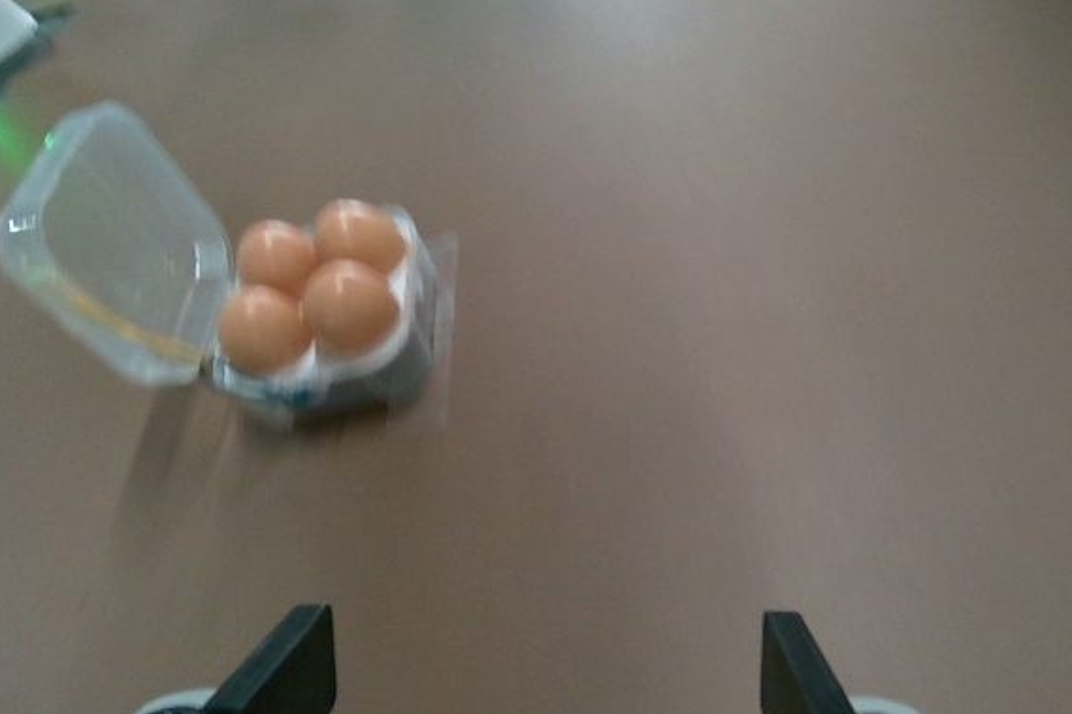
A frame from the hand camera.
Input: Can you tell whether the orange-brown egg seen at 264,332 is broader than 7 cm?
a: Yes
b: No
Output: b
